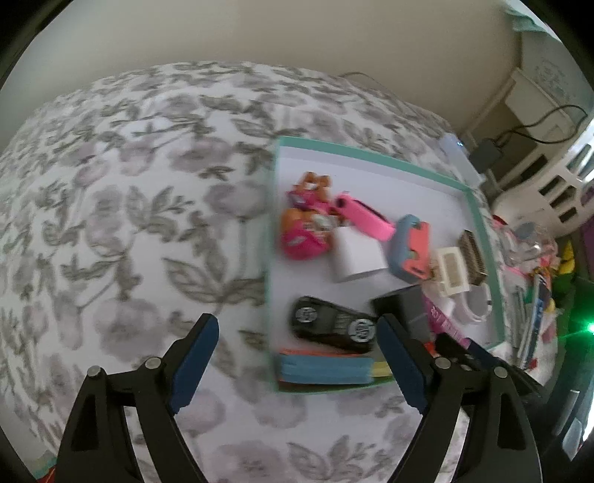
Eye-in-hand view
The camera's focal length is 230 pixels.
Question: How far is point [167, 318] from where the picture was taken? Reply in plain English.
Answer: The depth is 6.5 inches.

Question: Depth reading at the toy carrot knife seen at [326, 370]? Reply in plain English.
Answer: 5.5 inches from the camera.

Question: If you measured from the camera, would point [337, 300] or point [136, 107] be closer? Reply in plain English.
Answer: It looks like point [337, 300] is nearer.

